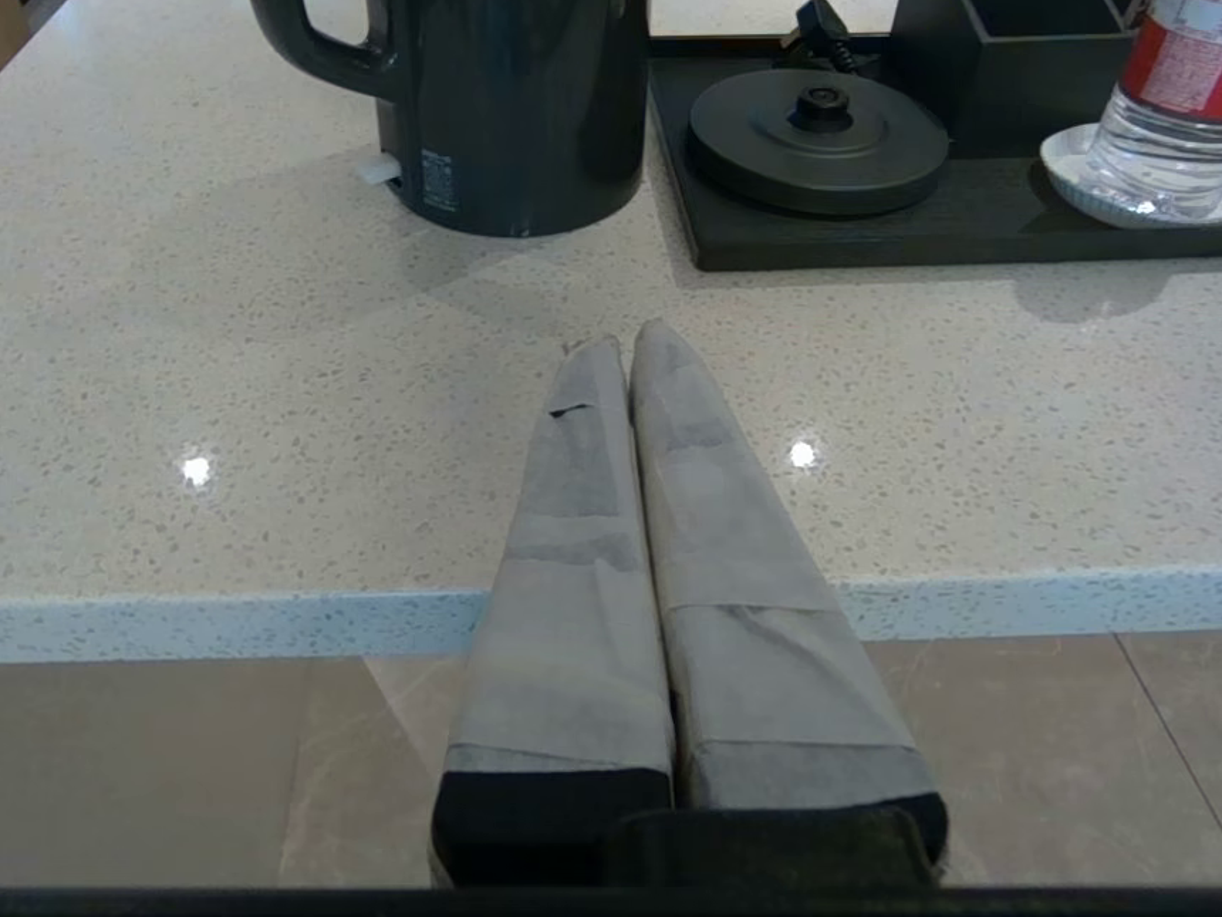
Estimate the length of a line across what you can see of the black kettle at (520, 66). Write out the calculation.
Actual span ≈ 16.8 cm
Edge pixels: (292, 66), (647, 66)
Apparent span = 647 − 292 = 355 px
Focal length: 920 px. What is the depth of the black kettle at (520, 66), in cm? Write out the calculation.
Depth = focal length × actual span / apparent span = 920 × 16.8 / 355 = 43.5 cm
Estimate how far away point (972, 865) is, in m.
1.051
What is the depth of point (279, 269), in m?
0.445
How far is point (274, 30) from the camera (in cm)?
37.8
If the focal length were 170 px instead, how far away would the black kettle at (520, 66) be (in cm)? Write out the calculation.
Depth = focal length × actual span / apparent span = 170 × 16.8 / 355 = 8.0 cm
